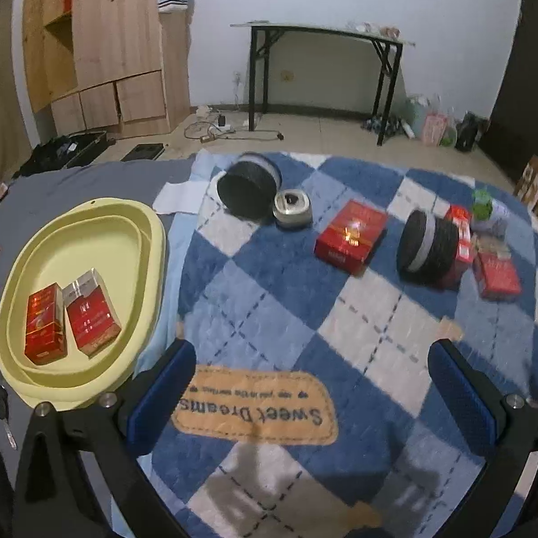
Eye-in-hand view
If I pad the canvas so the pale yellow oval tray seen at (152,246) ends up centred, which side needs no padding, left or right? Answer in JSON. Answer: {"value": "right"}
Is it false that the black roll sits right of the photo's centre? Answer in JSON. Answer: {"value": "no"}
